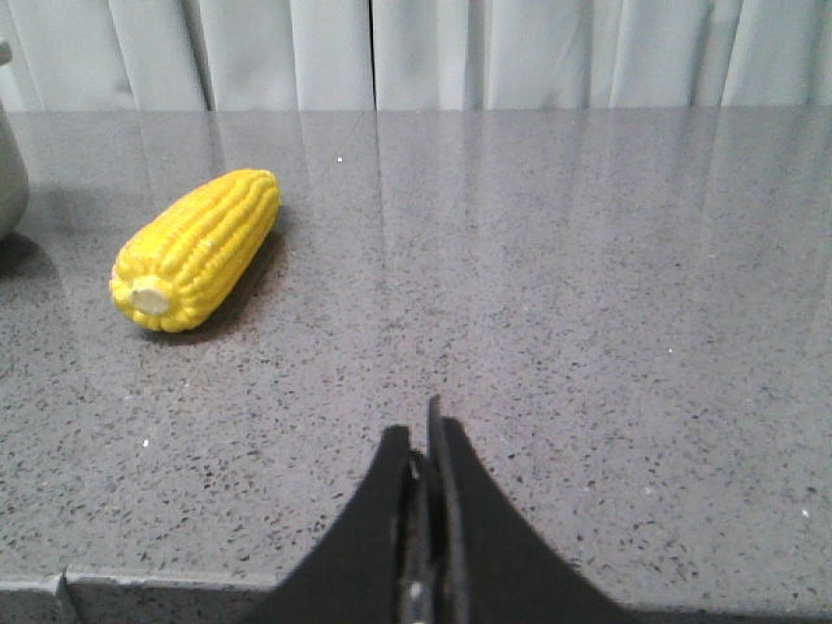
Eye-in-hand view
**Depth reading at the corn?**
About 28.9 cm.

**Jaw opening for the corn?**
About 5.0 cm.

